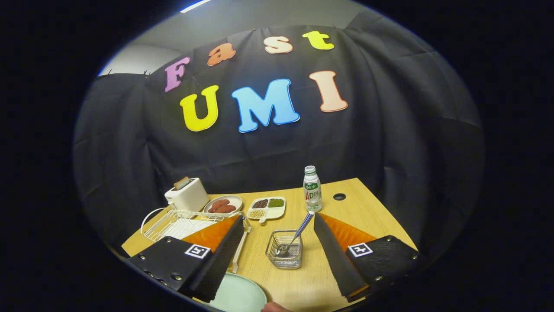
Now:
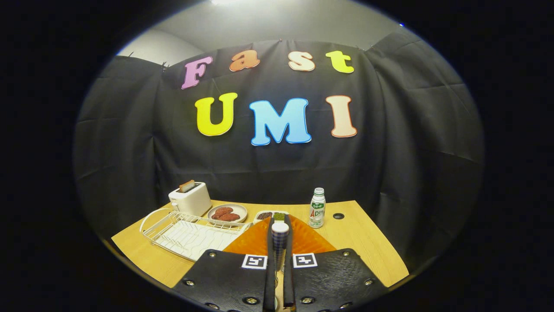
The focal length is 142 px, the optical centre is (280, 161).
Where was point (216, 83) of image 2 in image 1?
[197, 80]
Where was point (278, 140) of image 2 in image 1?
[265, 123]
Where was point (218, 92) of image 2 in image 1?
[200, 88]
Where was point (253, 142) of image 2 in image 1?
[241, 129]
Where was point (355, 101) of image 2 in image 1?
[341, 74]
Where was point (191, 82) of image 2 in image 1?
[173, 84]
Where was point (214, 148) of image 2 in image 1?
[205, 143]
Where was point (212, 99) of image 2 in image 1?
[195, 95]
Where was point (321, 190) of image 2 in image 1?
[311, 168]
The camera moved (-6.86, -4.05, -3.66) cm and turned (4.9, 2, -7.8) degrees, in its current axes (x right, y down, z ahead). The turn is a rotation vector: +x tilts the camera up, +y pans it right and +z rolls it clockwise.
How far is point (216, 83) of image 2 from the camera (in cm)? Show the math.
Same point in image 1: (197, 80)
Lens distortion: too large to triangulate
Depth by eye ≈ 75.3 cm
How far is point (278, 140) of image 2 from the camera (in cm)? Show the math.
Same point in image 1: (265, 123)
Lens distortion: too large to triangulate
Depth by eye ≈ 81.5 cm
